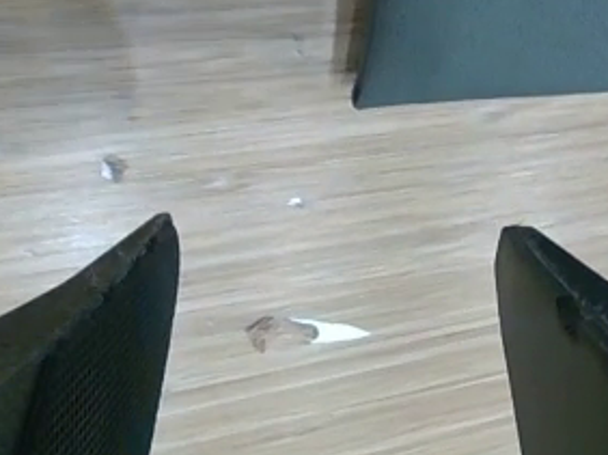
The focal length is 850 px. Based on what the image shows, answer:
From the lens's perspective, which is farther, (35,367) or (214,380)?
(214,380)

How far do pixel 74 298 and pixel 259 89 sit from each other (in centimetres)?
7.8

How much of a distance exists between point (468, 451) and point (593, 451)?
24.5 cm

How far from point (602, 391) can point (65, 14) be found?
0.355ft

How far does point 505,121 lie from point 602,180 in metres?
0.05

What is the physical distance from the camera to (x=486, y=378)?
0.29 m

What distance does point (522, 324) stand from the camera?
0.13 metres

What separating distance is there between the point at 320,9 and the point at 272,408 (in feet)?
0.45

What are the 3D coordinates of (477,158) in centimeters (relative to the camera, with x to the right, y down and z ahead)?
(4.4, -1.7, 21.0)

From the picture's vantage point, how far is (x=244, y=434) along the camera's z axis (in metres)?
0.27

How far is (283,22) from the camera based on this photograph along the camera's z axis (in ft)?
0.53

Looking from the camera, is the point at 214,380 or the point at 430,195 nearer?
the point at 430,195

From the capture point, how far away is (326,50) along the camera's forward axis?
17.1 centimetres

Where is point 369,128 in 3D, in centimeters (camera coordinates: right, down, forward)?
(1.5, -2.3, 19.1)

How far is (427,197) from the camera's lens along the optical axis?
214 mm

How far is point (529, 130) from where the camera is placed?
20.8 centimetres

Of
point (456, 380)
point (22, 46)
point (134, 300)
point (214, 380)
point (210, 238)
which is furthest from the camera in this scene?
point (456, 380)

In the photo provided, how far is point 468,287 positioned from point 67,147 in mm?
129

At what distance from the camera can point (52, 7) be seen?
0.478ft

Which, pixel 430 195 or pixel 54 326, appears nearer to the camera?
pixel 54 326

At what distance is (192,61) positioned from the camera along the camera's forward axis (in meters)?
0.16

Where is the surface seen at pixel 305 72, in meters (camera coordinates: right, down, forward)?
(0.000, -0.032, 0.173)

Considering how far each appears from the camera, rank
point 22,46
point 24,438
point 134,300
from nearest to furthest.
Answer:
point 24,438, point 134,300, point 22,46
